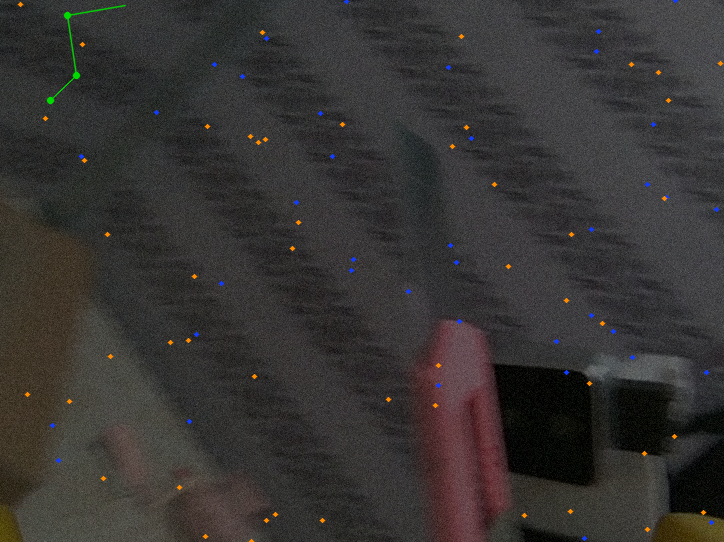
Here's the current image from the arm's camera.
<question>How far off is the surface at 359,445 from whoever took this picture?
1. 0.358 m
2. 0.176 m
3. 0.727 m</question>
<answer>3.</answer>
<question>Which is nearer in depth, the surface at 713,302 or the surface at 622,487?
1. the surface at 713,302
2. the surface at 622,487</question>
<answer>2.</answer>
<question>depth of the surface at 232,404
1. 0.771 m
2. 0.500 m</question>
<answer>1.</answer>
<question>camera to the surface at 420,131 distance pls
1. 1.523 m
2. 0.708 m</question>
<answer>2.</answer>
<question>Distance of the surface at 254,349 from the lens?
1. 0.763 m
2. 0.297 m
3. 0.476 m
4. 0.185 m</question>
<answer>1.</answer>
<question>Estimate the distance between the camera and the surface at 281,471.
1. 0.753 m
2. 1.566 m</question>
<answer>1.</answer>
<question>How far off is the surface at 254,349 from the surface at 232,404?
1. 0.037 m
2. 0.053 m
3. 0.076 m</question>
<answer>3.</answer>
